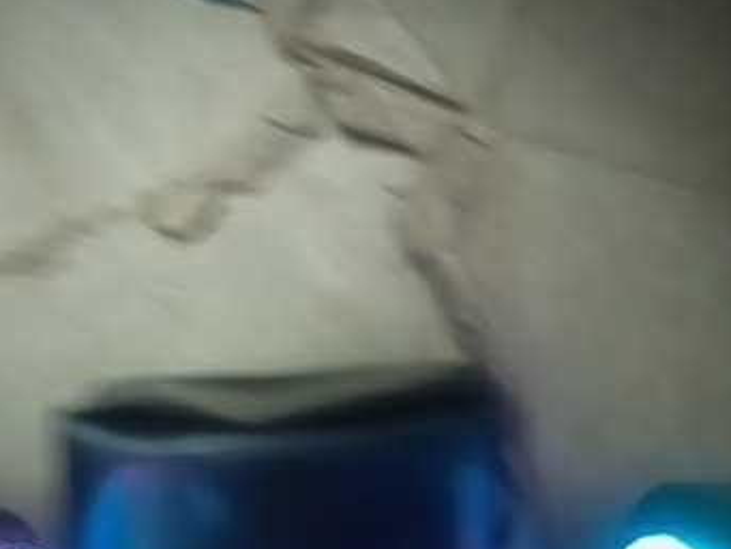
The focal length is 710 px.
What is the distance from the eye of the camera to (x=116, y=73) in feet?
0.275

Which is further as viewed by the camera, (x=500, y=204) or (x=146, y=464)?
(x=500, y=204)

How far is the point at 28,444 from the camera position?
0.263 ft

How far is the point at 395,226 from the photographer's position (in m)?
0.084

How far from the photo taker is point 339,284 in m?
0.083

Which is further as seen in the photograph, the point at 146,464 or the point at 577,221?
the point at 577,221

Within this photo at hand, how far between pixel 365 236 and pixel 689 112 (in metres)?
0.041

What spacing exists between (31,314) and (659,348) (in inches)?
2.93

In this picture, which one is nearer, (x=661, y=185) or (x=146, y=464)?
(x=146, y=464)

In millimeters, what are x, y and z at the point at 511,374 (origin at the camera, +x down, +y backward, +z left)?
(11, -83, -17)

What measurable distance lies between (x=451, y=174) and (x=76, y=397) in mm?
52

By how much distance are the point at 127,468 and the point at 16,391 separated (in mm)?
27

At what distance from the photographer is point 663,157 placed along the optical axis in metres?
0.085

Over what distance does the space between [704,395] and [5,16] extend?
0.095 metres

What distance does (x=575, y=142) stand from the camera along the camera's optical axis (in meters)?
0.085

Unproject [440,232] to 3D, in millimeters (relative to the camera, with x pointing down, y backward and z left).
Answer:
(-5, -84, -9)

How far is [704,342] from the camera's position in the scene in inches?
3.31

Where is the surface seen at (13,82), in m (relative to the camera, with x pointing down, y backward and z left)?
(-0.024, -0.083, 0.043)

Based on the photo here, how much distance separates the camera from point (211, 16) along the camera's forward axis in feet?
0.278

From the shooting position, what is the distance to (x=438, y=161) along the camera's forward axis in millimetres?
85
